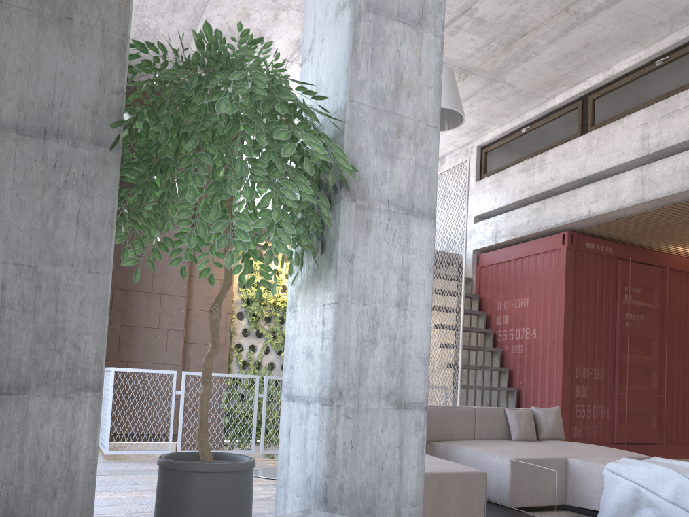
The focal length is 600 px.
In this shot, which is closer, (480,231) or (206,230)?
(206,230)

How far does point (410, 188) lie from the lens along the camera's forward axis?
2.31 metres

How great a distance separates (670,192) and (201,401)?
253 inches

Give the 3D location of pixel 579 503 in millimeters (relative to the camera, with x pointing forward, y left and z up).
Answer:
(4584, -1909, -1965)

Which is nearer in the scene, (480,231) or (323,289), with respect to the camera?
(323,289)

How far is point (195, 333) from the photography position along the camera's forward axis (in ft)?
29.0

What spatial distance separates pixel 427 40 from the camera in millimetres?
2451

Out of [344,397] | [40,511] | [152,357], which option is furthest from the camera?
[152,357]

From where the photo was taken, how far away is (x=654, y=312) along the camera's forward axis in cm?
881

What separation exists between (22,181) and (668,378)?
9378mm

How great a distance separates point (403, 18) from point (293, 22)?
212 inches

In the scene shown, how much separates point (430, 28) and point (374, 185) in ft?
2.28

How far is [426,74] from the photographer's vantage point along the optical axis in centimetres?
242

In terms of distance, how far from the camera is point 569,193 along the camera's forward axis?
8.20 meters

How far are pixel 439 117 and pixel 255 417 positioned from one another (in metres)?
5.30

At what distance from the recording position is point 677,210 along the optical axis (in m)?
7.33

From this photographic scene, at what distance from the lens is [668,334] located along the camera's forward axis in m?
8.95

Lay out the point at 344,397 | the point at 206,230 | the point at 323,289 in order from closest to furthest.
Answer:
the point at 206,230 < the point at 344,397 < the point at 323,289

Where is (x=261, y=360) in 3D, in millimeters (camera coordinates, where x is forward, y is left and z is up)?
(9365, 1317, -1615)

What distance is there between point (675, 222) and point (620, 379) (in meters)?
2.23

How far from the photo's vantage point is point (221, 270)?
919 cm

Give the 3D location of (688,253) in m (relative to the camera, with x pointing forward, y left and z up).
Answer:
(9.30, -5.31, 0.08)

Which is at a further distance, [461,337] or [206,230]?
[461,337]
